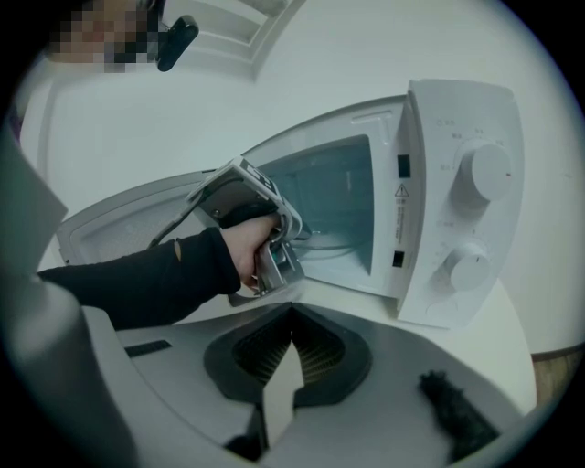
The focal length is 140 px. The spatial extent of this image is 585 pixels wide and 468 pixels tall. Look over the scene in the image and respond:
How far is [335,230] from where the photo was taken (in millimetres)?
362

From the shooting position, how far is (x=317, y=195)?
0.455 metres

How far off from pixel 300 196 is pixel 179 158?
46.0 centimetres

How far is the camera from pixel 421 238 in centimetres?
9.4

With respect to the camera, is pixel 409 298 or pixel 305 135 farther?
pixel 305 135

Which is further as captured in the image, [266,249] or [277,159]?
[277,159]

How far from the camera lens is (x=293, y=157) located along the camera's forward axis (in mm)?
176

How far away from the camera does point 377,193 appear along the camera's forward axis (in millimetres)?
130

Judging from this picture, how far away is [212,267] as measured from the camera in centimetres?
11.1

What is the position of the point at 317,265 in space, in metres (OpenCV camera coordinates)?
(0.039, 0.052, 0.233)

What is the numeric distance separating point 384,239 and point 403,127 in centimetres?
11.7

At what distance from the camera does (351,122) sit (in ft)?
0.364

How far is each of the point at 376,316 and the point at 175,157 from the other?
0.680 meters

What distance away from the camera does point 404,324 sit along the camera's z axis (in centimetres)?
13.6

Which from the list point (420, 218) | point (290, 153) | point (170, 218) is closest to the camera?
point (420, 218)

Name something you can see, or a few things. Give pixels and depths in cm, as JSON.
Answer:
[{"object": "white counter", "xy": [366, 311], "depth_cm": 17.7}]

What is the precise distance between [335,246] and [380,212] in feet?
0.531

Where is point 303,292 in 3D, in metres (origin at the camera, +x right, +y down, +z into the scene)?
(0.015, 0.104, 0.243)
